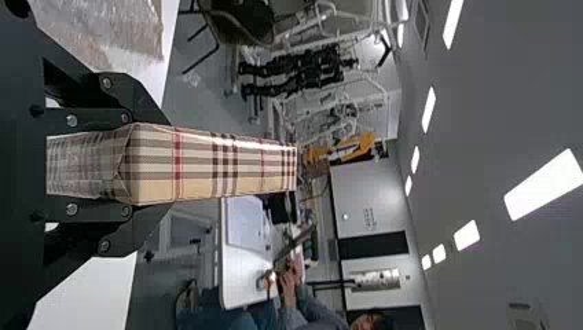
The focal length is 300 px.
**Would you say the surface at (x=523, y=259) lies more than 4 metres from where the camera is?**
No

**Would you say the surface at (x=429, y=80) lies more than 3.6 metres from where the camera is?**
Yes

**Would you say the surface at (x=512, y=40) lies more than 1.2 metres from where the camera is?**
Yes

